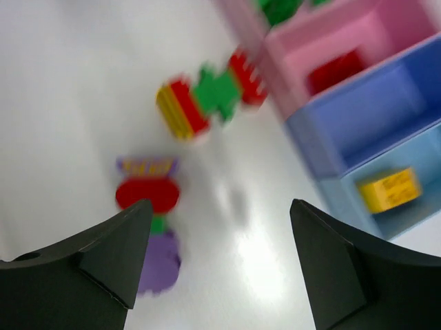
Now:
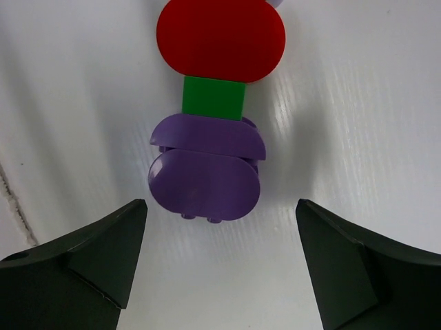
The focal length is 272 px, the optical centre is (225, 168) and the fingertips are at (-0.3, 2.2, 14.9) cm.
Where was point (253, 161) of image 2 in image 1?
[173, 254]
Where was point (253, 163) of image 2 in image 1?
[173, 255]
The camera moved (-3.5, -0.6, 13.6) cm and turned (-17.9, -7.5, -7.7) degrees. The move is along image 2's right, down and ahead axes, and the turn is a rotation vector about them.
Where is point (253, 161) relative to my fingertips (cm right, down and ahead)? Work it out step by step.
Match in image 1: (173, 254)
Lens distortion: small
With the camera's turn undone = (173, 254) rotated by (17.9, 7.5, 7.7) degrees = (206, 161)
Disparity in x = 206 - 253 = -47 px
Pixels from centre = 206 - 225 = -19 px
Depth = (focal length * move right - pixels from centre * move ahead) / disparity = (272 * (-3.5) - (-19) * 13.6) / (-47) = (-952 - (-258.4)) / (-47) = -693.6 / (-47) = 14.8 cm
Right of the camera = (x - centre x) * depth / focal length = (253 - 225) * 14.8 / 272 = 1.5 cm
Down from the camera = (y - centre y) * depth / focal length = (161 - 168) * 14.8 / 272 = -0.4 cm
Offset = (right, down, depth) - fingertips = (1.5, -0.4, 14.8) - (-0.3, 2.2, 14.9) = (1.8, -2.6, -0.1) cm
If I closed now, would that point be between the fingertips? no
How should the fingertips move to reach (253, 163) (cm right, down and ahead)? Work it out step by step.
Match in image 1: (173, 255)
Lens distortion: small
With the camera's turn undone = (173, 255) rotated by (17.9, 7.5, 7.7) degrees = (206, 162)
Disparity in x = 206 - 253 = -47 px
Pixels from centre = 206 - 225 = -19 px
Depth = (focal length * move right - pixels from centre * move ahead) / disparity = (272 * (-3.5) - (-19) * 13.6) / (-47) = (-952 - (-258.4)) / (-47) = -693.6 / (-47) = 14.8 cm
Right of the camera = (x - centre x) * depth / focal length = (253 - 225) * 14.8 / 272 = 1.5 cm
Down from the camera = (y - centre y) * depth / focal length = (163 - 168) * 14.8 / 272 = -0.3 cm
Offset = (right, down, depth) - fingertips = (1.5, -0.3, 14.8) - (-0.3, 2.2, 14.9) = (1.8, -2.5, -0.1) cm
If I closed now, would that point be between the fingertips? no
